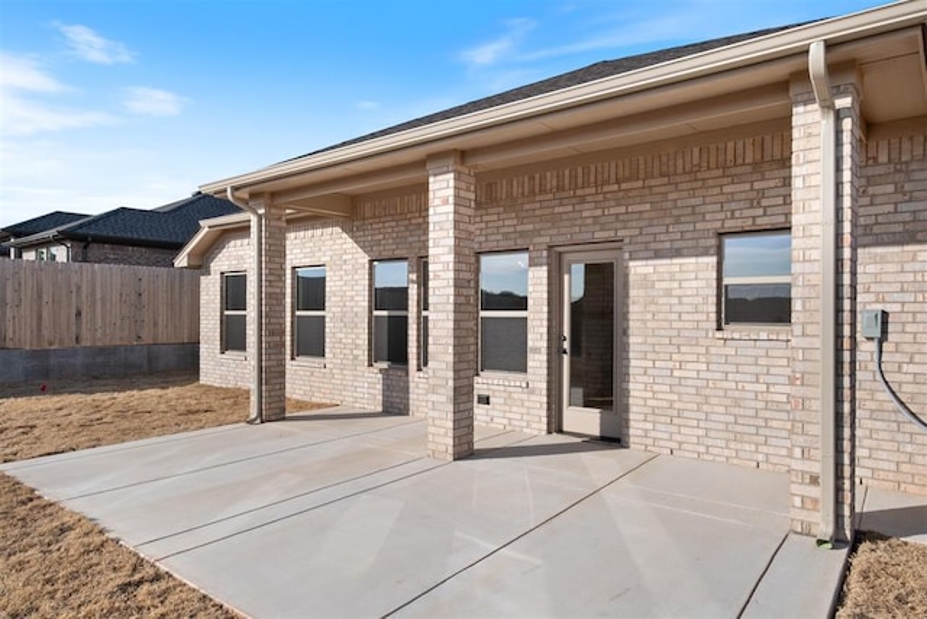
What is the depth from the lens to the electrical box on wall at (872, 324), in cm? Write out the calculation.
Edge pixels: (873, 309), (873, 340)
Physical span parallel to the image plane ≈ 22.2 cm
Apparent span = 340 - 309 = 31 px
Focal length ≈ 550 px
Distance = focal length × physical span / apparent span = 550 × 22.2 / 31 = 393.9 cm
